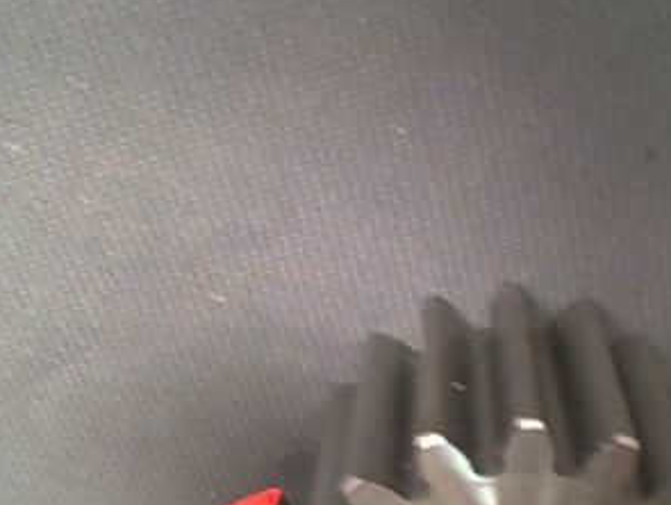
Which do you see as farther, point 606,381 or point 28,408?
point 28,408

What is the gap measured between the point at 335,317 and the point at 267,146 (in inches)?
0.81

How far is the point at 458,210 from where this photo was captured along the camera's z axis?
9.1 cm

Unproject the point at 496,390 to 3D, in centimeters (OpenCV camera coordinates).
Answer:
(1.6, 1.4, 8.5)

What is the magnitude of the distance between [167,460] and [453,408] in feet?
0.138

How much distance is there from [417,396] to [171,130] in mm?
36

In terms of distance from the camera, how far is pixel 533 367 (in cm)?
8.5

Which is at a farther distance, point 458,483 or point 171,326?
point 171,326

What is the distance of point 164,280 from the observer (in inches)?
3.84

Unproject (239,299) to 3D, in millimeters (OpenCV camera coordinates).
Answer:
(-10, 5, 98)

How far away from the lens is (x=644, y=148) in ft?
0.285

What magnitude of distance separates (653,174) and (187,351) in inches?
2.15

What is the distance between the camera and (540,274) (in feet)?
0.309

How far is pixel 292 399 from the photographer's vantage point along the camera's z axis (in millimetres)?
103

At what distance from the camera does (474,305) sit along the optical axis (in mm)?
96

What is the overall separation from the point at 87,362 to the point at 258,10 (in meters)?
0.045

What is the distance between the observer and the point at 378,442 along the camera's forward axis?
0.085 meters

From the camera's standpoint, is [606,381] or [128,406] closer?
[606,381]

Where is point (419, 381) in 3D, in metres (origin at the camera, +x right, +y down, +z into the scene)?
(0.009, 0.013, 0.088)

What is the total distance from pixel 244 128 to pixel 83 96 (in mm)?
16

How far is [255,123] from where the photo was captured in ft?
0.291
